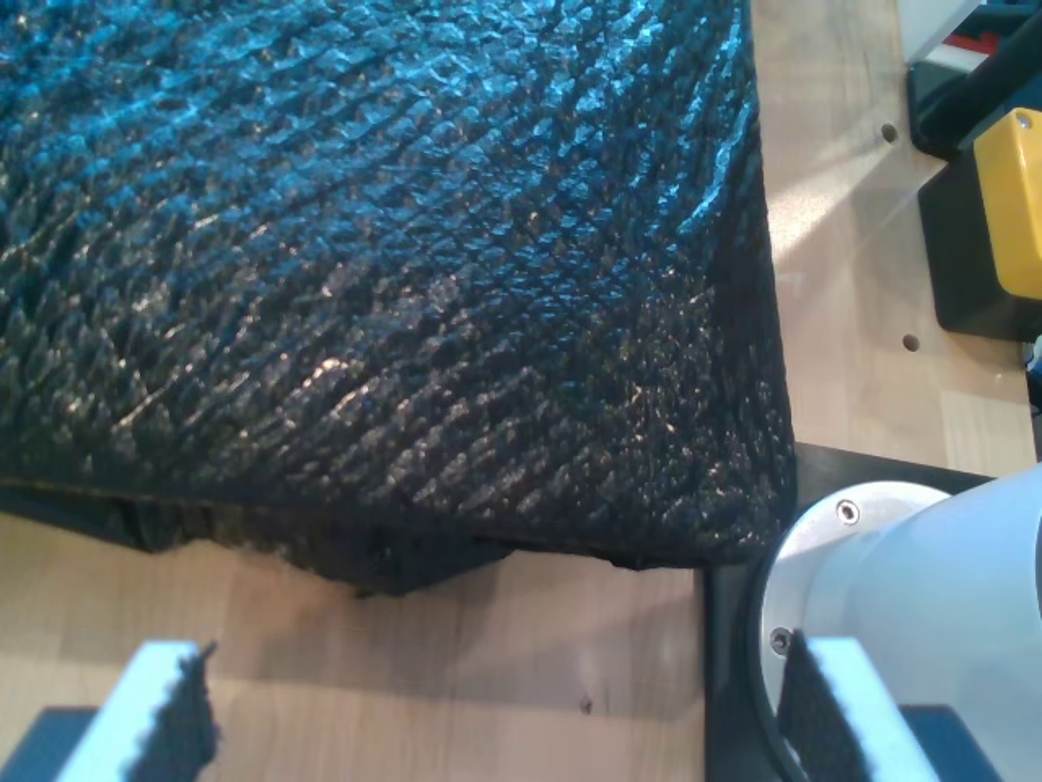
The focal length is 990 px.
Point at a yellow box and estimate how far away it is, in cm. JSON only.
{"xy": [1011, 180], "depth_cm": 36.6}
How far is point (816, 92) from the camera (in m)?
0.426
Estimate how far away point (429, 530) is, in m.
0.228
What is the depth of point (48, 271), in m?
0.218
